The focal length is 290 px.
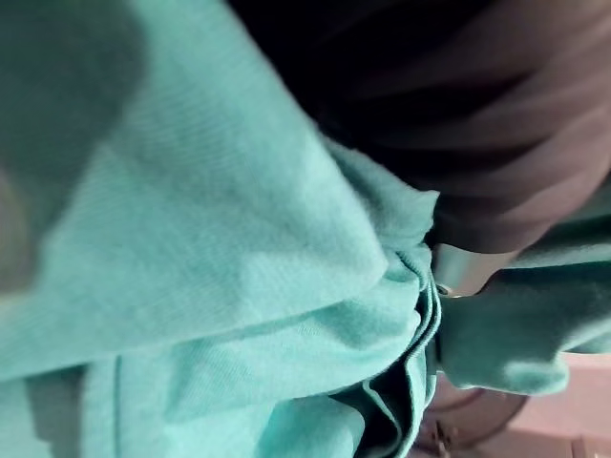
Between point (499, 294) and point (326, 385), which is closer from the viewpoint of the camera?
point (326, 385)

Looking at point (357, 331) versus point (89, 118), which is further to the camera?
point (357, 331)

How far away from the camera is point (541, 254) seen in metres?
0.109

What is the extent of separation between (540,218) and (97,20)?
110 millimetres

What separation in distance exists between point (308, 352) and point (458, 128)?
0.209 ft

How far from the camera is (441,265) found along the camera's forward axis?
0.104 m

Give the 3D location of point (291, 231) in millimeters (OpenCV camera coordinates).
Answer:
(-5, -2, 62)

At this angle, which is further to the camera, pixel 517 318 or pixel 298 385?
pixel 517 318

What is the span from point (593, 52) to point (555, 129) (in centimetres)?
1.7

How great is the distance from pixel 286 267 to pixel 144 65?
0.044 m

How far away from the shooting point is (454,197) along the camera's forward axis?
77mm

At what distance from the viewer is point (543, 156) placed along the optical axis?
2.69 inches

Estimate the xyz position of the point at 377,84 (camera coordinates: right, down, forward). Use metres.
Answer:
(0.013, -0.032, 0.061)

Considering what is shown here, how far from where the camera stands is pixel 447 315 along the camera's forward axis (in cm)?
13.8

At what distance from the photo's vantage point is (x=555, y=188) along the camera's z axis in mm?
77

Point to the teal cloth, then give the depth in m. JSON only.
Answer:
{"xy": [220, 286], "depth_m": 0.060}

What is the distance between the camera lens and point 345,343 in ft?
0.255

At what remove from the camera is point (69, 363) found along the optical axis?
49 mm
